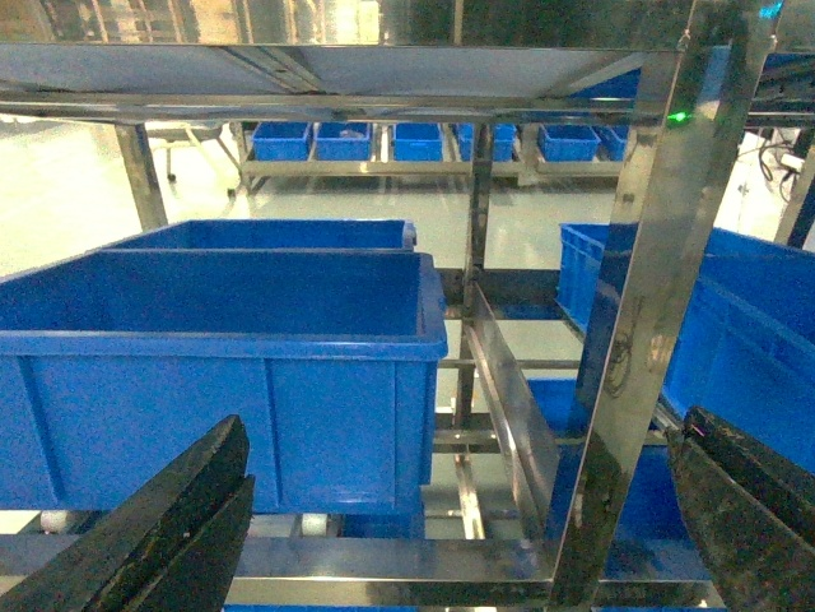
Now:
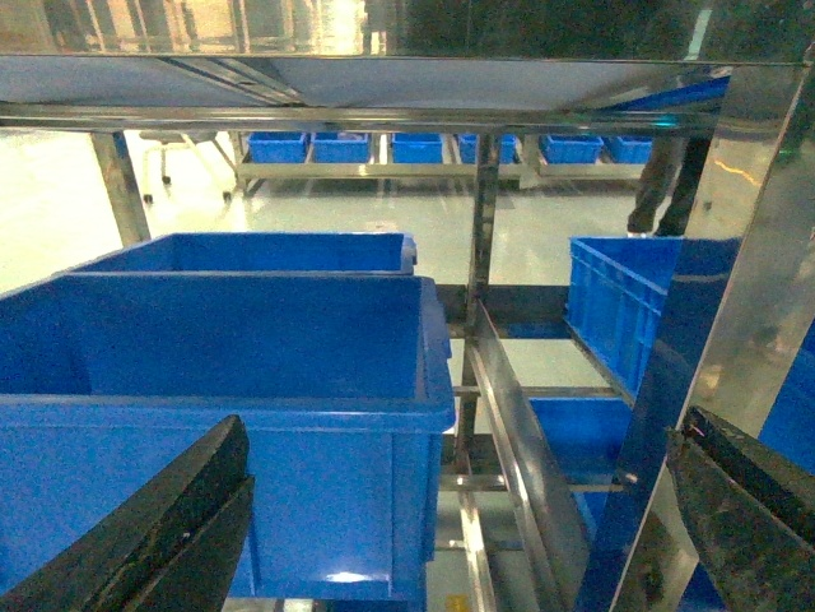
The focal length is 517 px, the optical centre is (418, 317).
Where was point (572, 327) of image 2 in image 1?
[562, 307]
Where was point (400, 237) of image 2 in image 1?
[401, 223]
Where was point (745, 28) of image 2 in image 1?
[636, 21]
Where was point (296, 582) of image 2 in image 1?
[311, 497]
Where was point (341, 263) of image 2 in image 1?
[346, 247]
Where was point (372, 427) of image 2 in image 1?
[376, 355]
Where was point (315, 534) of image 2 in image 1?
[328, 454]
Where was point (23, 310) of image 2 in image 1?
[63, 279]
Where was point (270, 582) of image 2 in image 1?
[290, 498]
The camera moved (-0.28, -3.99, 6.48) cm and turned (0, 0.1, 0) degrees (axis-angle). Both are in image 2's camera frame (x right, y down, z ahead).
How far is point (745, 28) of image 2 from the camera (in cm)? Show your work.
Match in image 1: (636, 21)
Lens distortion: small
Corrected for the turn = (636, 21) rotated by (0, -0.1, 0) degrees = (635, 21)
Disparity in x = 635 − 745 = -110 px
Pixels from centre = 635 − 418 = 217 px
Depth = (focal length × move right − pixels from centre × move ahead) / disparity = (517 × (-0.28) − 217 × 6.48) / (-110) = (-144.76 − 1406.16) / (-110) = -1550.92 / (-110) = 14.1 cm
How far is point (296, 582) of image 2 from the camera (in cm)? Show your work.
Match in image 1: (311, 497)
Lens distortion: small
Corrected for the turn = (311, 497) rotated by (0, -0.1, 0) degrees = (310, 497)
Disparity in y = 497 − 582 = -85 px
Pixels from centre = 497 − 317 = 180 px
Depth = (focal length × move down − pixels from centre × move ahead) / disparity = (517 × (-3.99) − 180 × 6.48) / (-85) = (-2062.83 − 1166.4) / (-85) = -3229.23 / (-85) = 38.0 cm
